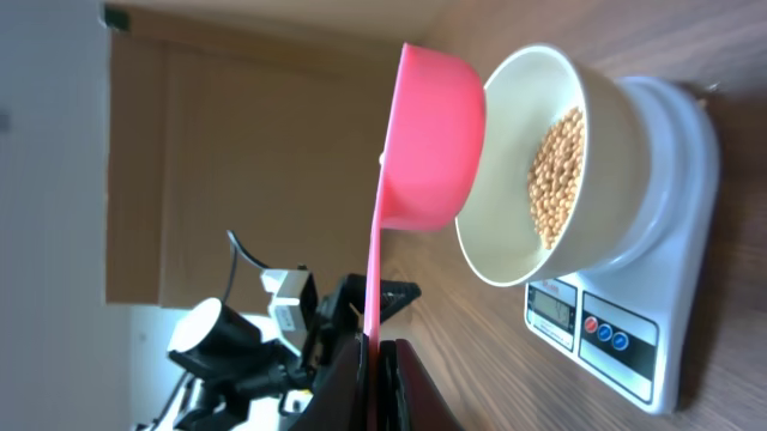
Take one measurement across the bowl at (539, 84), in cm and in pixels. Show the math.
Actual span ≈ 12.6 cm
Edge pixels: (534, 279), (581, 65)
Span in pixels = sqrt((581 - 534)^2 + (279 - 65)^2) = 219 px
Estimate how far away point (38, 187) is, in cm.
212.6
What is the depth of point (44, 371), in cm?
220.6
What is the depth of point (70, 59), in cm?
207.4
